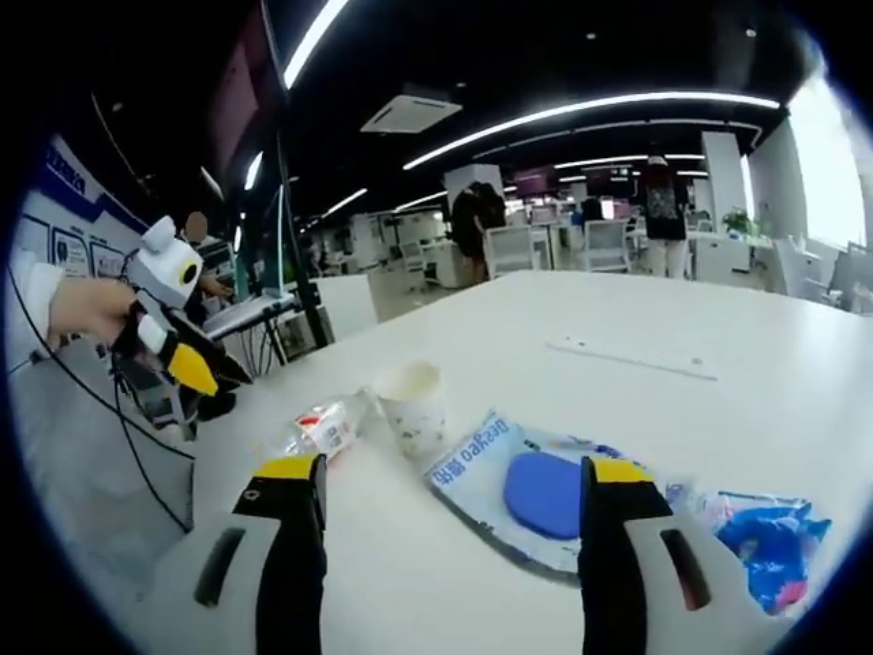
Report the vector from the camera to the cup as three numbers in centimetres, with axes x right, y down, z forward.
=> -3.2, 4.8, 28.0
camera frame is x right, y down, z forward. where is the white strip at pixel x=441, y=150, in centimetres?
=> -14.1, -317.5, 431.2
